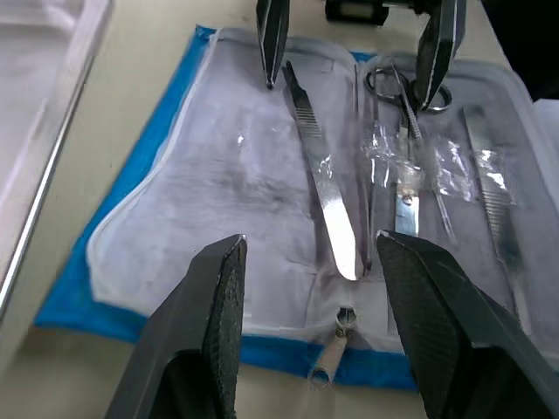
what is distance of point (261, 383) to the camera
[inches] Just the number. 4.2
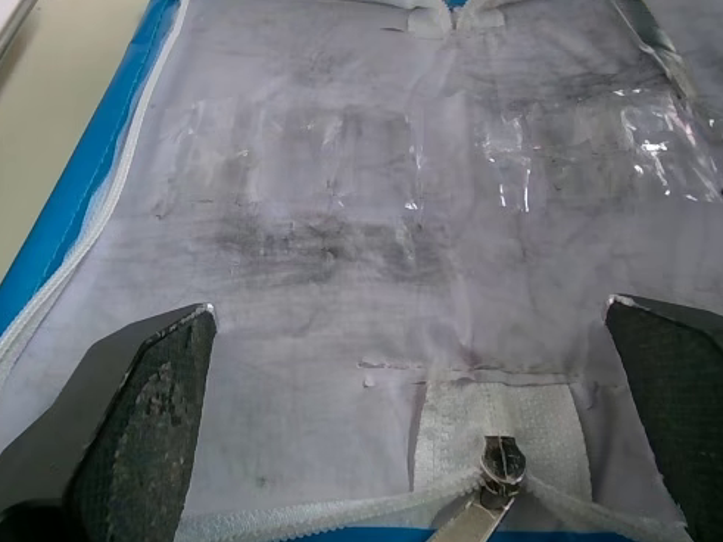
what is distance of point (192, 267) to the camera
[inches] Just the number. 4.4
